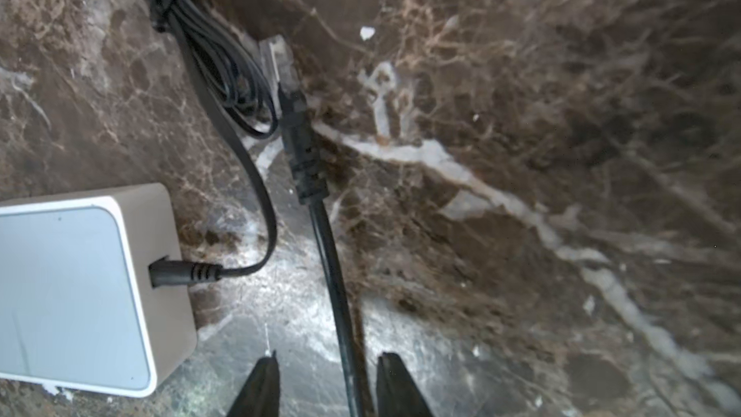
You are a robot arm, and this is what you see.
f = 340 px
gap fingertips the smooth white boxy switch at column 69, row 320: 0.100 m
